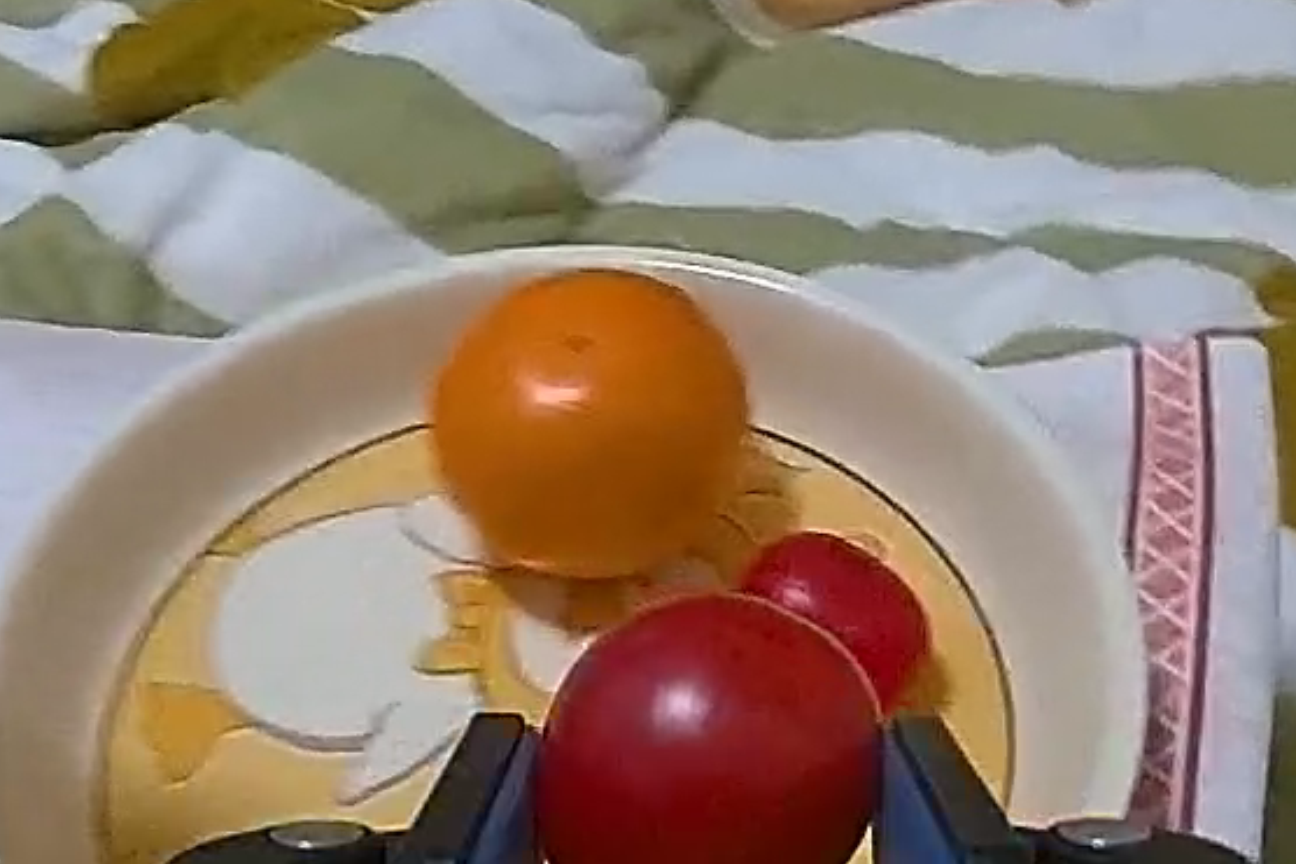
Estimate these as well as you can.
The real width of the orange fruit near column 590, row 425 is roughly 57 mm.
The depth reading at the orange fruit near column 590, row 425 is 301 mm.
